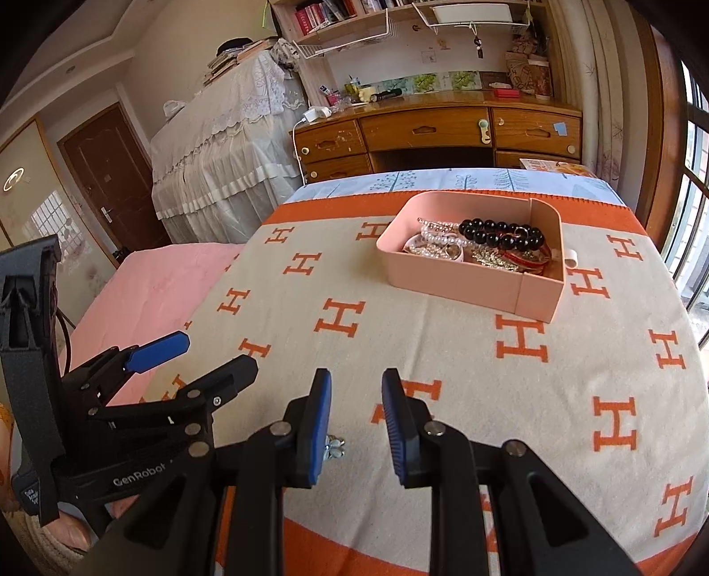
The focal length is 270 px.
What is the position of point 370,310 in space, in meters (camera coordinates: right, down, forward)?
(0.016, 0.023, 0.269)

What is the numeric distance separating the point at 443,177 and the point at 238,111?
1229 mm

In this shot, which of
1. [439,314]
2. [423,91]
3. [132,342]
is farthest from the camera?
[423,91]

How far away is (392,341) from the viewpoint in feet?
0.77

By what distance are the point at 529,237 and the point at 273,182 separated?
1.22 metres

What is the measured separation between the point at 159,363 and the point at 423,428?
199 millimetres

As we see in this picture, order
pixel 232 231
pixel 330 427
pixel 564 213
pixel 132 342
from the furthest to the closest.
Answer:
1. pixel 232 231
2. pixel 132 342
3. pixel 564 213
4. pixel 330 427

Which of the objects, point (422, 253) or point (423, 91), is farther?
point (423, 91)

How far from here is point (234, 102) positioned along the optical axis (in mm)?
1088

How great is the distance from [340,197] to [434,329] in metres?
0.34

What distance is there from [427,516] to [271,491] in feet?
0.46

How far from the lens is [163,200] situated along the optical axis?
1704 millimetres

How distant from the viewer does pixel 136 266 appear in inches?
45.19

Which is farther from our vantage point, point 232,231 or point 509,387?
point 232,231

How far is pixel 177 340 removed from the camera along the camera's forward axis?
0.605 feet

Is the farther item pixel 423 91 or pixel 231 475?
pixel 423 91

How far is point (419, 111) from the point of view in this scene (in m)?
0.81

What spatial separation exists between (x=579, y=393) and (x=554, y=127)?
93.1cm

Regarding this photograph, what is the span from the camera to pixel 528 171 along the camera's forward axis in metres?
0.40

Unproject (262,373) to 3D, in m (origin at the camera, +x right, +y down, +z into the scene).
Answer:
(-0.092, 0.084, 0.251)

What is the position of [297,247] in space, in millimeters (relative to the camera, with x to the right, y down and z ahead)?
(-86, -62, 402)

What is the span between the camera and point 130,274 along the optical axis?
110.6 cm

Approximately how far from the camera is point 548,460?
12.0 centimetres
